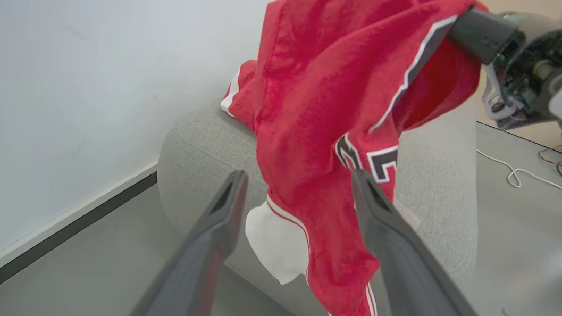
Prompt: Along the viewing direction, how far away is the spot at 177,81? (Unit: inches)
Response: 28.4 in.

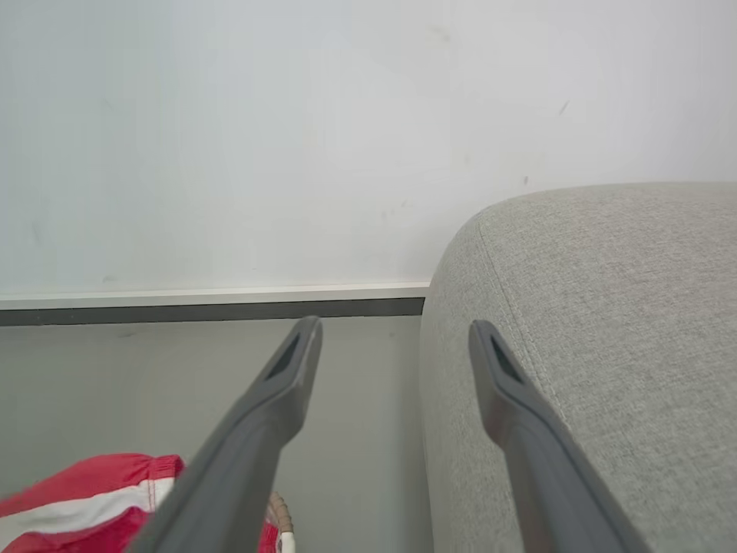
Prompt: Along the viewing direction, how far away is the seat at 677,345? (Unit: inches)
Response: 6.0 in.

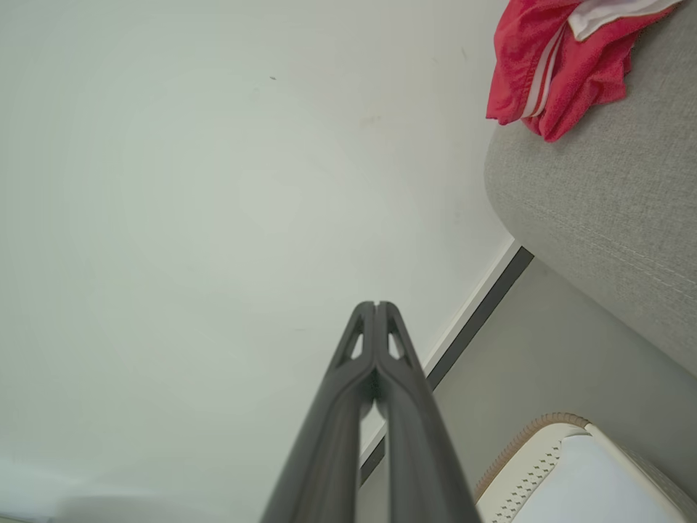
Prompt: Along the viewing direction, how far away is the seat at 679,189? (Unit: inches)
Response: 6.7 in.

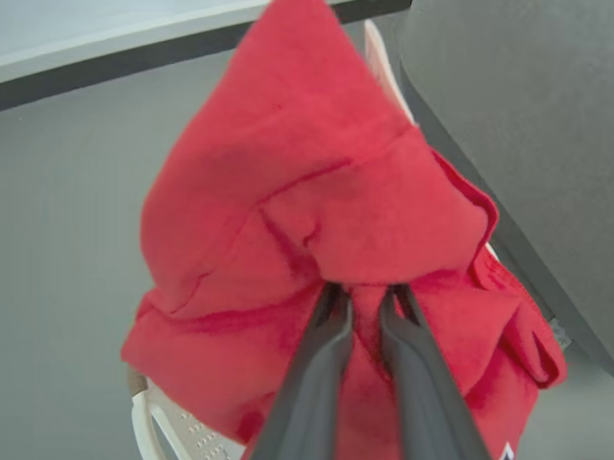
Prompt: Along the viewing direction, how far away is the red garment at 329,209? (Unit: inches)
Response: 3.4 in.

